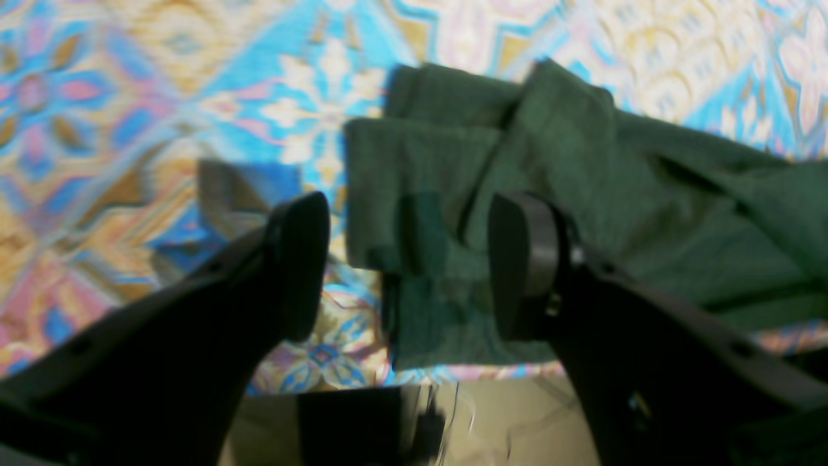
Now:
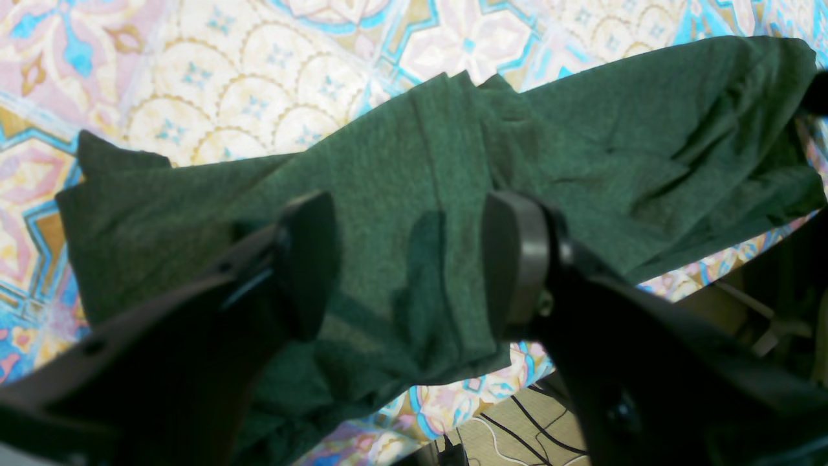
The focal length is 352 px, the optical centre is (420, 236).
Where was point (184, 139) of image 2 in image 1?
[630, 22]
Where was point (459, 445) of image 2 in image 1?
[440, 412]
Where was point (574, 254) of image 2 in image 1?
on the gripper
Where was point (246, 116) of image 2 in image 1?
[678, 27]
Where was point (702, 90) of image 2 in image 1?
out of view
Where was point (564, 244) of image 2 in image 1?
on the gripper
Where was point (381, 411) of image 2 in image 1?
hidden
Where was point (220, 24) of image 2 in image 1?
out of view
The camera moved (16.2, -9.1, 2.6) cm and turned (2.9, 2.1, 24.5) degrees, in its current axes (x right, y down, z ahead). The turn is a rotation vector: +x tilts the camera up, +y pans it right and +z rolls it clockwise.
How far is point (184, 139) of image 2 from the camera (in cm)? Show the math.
In image 1: (630, 22)
Lens distortion: small
Corrected for the turn = (630, 22) rotated by (-2.9, -2.1, -24.5) degrees = (509, -13)
Parallax in x = 509 - 184 = 325 px
Pixels from centre = 509 - 420 = 89 px
Depth = (focal length * move right - pixels from centre * move ahead) / parallax = (352 * 16.2 - 89 * 2.6) / 325 = (5702.4 - 231.4) / 325 = 5471 / 325 = 16.8 cm
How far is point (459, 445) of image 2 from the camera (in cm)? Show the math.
In image 1: (440, 412)
Lens distortion: small
Corrected for the turn = (440, 412) rotated by (-2.9, -2.1, -24.5) degrees = (504, 411)
Parallax in x = 504 - 459 = 45 px
Pixels from centre = 504 - 420 = 84 px
Depth = (focal length * move right - pixels from centre * move ahead) / parallax = (352 * 16.2 - 84 * 2.6) / 45 = (5702.4 - 218.4) / 45 = 5484 / 45 = 121.9 cm
